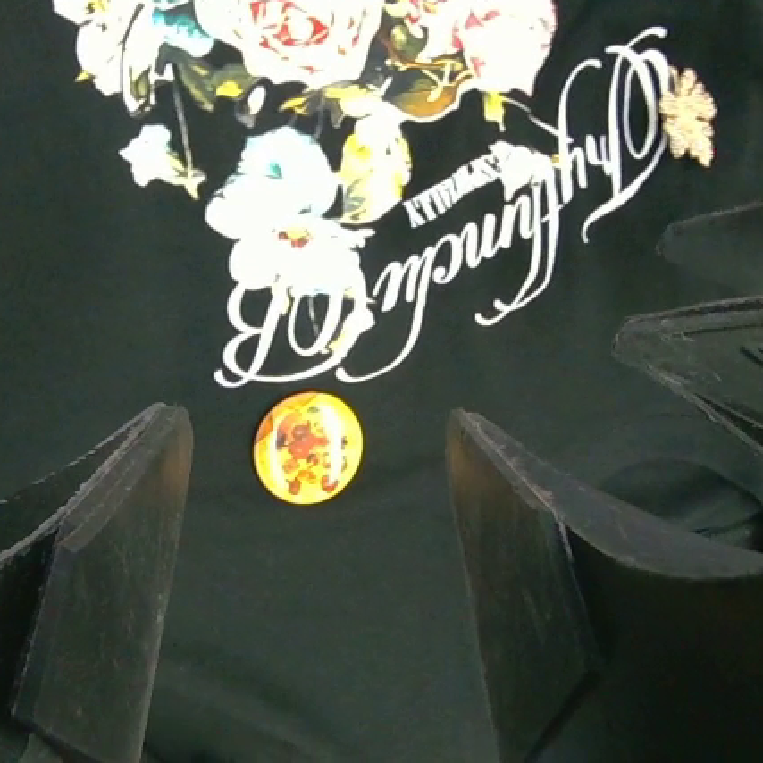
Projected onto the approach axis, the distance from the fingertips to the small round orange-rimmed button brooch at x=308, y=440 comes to 6.1 centimetres.
